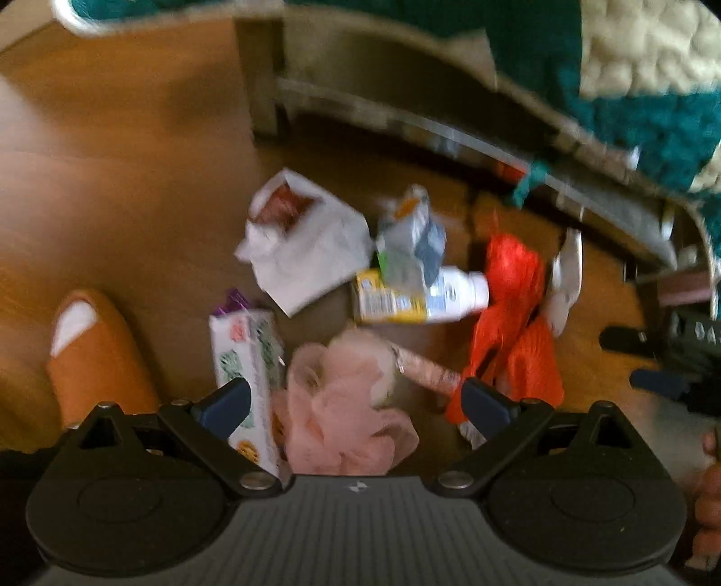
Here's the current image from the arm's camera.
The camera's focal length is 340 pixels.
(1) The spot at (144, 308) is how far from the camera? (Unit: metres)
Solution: 0.308 m
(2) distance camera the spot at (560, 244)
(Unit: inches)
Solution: 15.5 in
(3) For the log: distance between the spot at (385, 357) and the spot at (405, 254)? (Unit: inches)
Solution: 3.6 in
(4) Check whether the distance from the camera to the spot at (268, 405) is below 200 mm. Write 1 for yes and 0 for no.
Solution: 0
